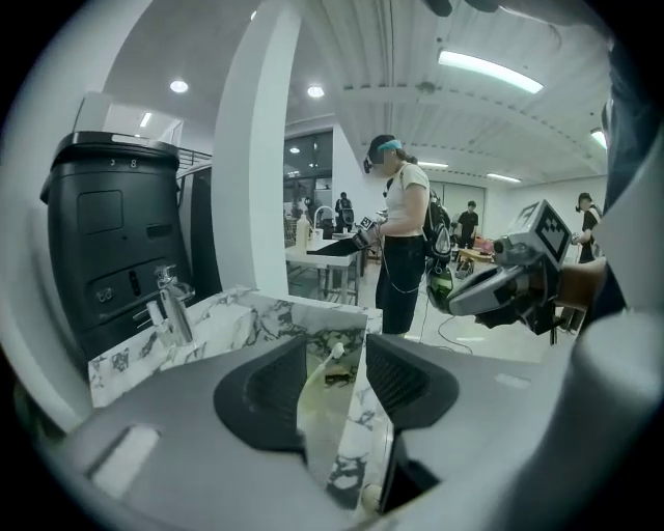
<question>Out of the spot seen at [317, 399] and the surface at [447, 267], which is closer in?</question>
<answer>The spot seen at [317, 399].</answer>
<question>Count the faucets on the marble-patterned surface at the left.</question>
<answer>One faucet</answer>
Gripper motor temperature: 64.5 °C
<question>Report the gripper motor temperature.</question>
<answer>64.5 °C</answer>
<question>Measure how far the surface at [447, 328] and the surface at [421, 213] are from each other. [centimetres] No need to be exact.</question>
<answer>130 centimeters.</answer>
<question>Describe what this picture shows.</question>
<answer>A fisheye view over a gripper's dark jaws shows a marble-patterned sink area with a faucet, a large black bin-like object on the left, and several people in a bright white room, one of them wearing a cap and a light top.</answer>
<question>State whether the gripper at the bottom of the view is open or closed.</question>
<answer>The gripper is open, with a gap between its two dark jaws.</answer>
